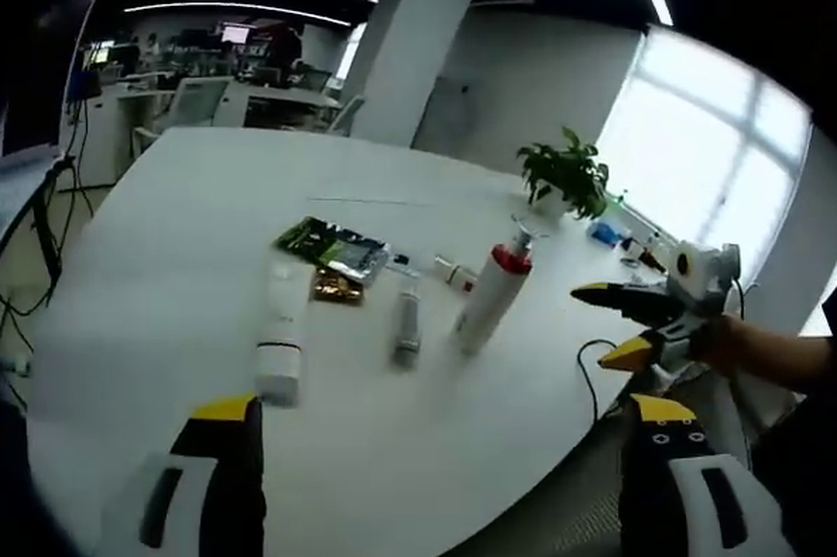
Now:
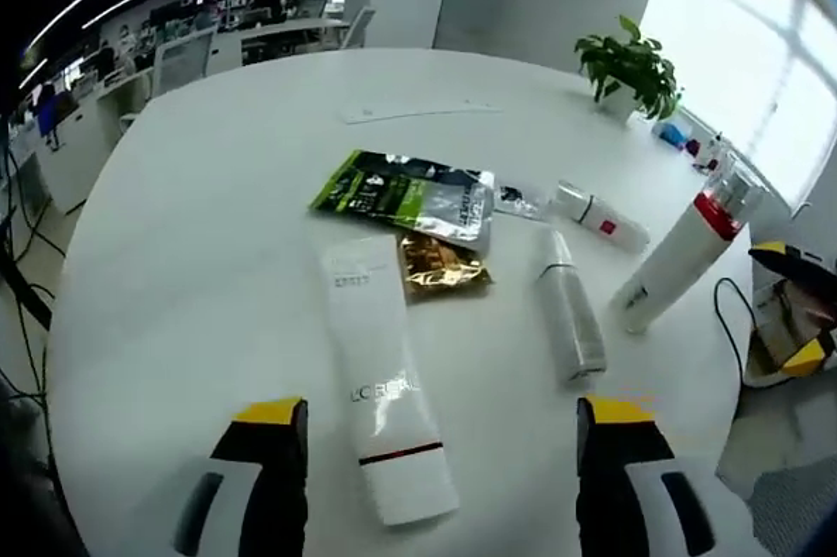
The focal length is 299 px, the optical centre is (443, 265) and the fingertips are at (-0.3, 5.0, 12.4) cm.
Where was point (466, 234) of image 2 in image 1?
[358, 274]
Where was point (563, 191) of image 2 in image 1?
[439, 261]
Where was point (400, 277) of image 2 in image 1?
[309, 285]
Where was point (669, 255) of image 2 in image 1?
[479, 290]
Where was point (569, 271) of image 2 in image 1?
[411, 299]
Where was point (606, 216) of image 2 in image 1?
[466, 278]
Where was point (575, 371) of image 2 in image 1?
[395, 349]
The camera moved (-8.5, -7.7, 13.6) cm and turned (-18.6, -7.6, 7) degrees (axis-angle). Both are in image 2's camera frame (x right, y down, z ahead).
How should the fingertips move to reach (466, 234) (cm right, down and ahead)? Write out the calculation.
Match in image 1: (358, 274)
Lens distortion: small
With the camera's turn undone = (358, 274) rotated by (18.6, 7.6, -7) degrees = (393, 184)
Disparity in x = 393 - 466 = -73 px
Pixels from centre = 393 - 443 = -50 px
Depth = (focal length · move right - pixels from centre · move ahead) / disparity = (299 · (-8.5) - (-50) · 13.6) / (-73) = (-2541.5 - (-680)) / (-73) = -1861.5 / (-73) = 25.5 cm
Right of the camera = (x - centre x) · depth / focal length = (466 - 443) · 25.5 / 299 = 2.0 cm
Down from the camera = (y - centre y) · depth / focal length = (234 - 265) · 25.5 / 299 = -2.6 cm
From the fingertips = (right, down, depth) - fingertips = (2.0, -2.6, 25.5) - (-0.3, 5.0, 12.4) = (2.3, -7.6, 13.1) cm
If I closed now, would that point be between the fingertips? no
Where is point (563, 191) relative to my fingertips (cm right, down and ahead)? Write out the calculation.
Match in image 1: (439, 261)
Lens distortion: too large to triangulate
Estimated depth ≈ 29.2 cm
Right of the camera ≈ 12.8 cm
Down from the camera ≈ -7.9 cm
From the fingertips = (right, down, depth) - fingertips = (12.8, -7.9, 29.2) - (-0.3, 5.0, 12.4) = (13.1, -12.9, 16.8) cm
If I closed now, would that point be between the fingertips? no
